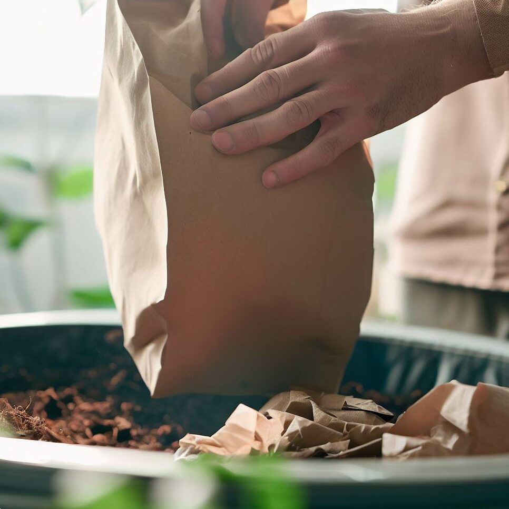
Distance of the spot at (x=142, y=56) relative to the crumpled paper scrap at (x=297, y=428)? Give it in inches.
It comes to 12.4 inches.
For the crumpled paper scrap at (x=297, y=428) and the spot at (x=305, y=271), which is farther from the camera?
The spot at (x=305, y=271) is the farther one.
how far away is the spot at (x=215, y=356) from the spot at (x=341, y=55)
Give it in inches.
Best guess: 10.9 inches.
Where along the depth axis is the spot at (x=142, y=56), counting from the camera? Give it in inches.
I'd say 29.5 inches.
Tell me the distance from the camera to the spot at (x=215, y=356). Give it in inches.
That's 32.3 inches.
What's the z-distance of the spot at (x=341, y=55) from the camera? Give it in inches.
Around 29.7 inches.
